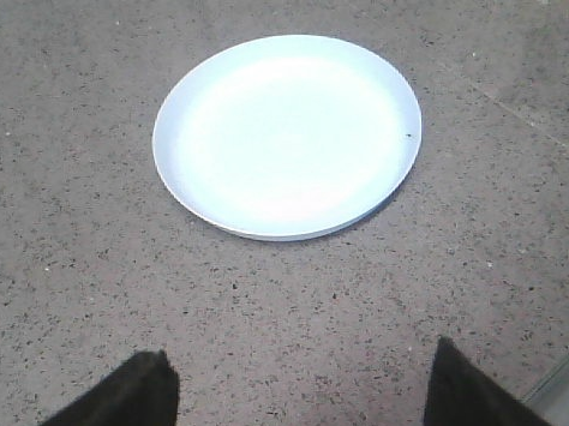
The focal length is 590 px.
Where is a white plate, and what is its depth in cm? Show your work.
Position in the image: (289, 135)
Edge pixels: (153, 137), (420, 137)
Size in the image = 420 − 153 = 267 px
Real size ≈ 18.2 cm
Depth = focal length × real size / size in the image = 590 × 18.2 / 267 = 40.2 cm
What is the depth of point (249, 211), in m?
0.383
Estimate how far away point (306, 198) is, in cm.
38.7
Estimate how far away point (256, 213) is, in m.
0.382
